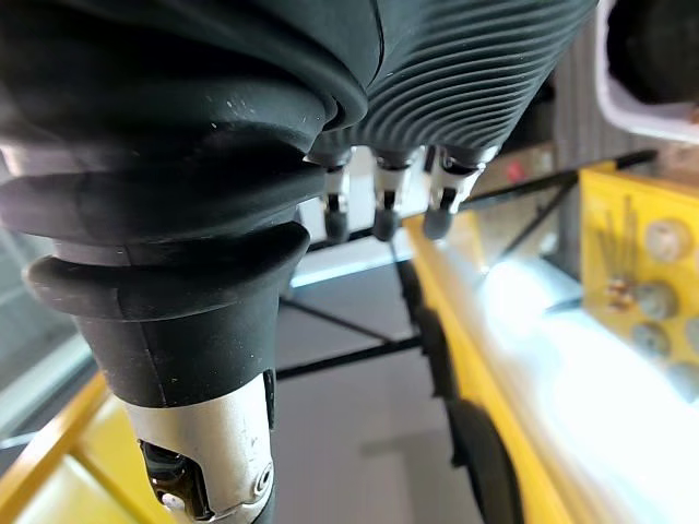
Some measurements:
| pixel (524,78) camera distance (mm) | 81 |
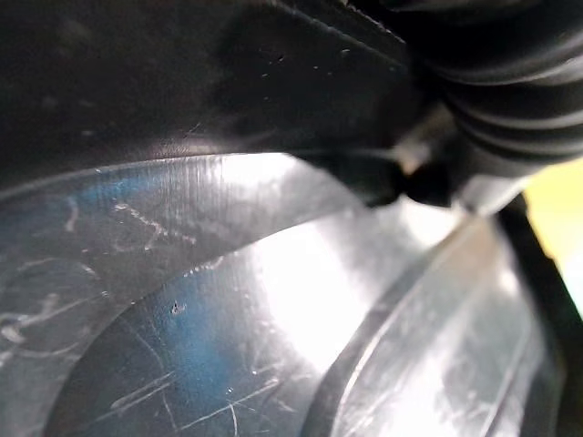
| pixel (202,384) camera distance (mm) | 64 |
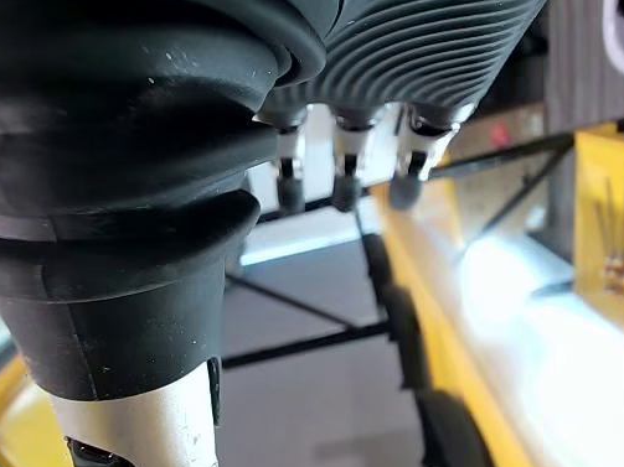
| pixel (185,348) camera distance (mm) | 73 |
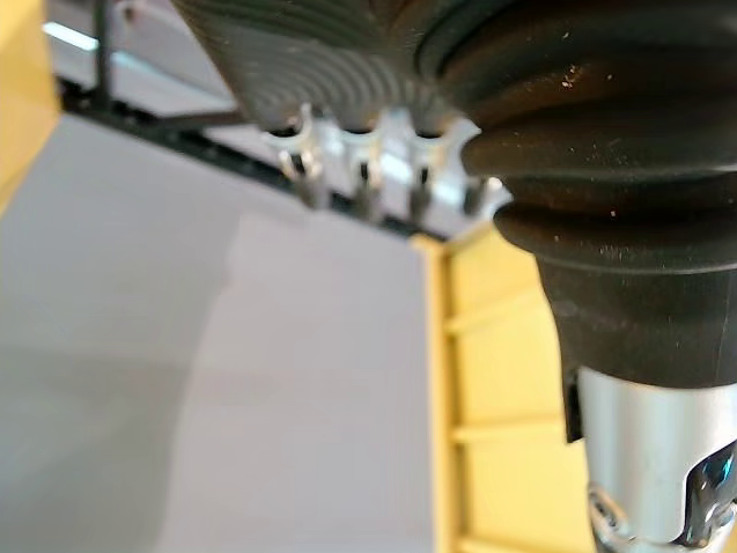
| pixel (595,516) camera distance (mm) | 106 |
